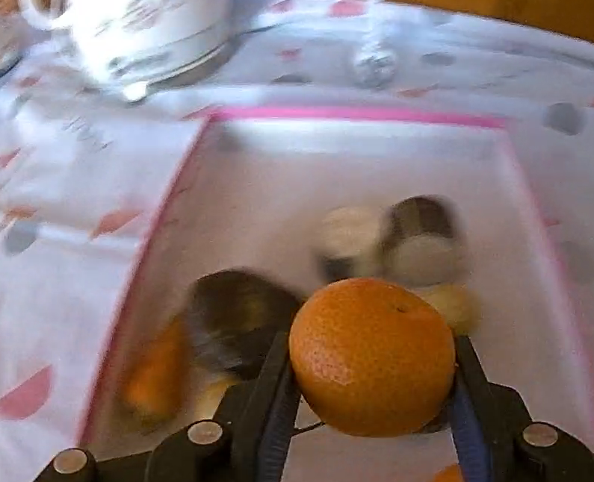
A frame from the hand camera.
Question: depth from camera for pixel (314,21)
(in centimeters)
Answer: From the viewpoint of this photo, pixel (314,21) is 41.6 cm away.

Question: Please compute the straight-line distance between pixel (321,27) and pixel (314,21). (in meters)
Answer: Measured point to point, pixel (321,27) and pixel (314,21) are 0.010 m apart.

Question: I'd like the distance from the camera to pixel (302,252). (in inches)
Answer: The camera sees pixel (302,252) at a depth of 9.0 in.

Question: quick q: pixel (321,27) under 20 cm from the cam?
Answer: no

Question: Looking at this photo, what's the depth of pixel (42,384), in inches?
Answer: The z-distance from the camera to pixel (42,384) is 7.4 in.

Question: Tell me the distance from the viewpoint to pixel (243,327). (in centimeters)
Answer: Seen from the camera, pixel (243,327) lies at a depth of 17.3 cm.

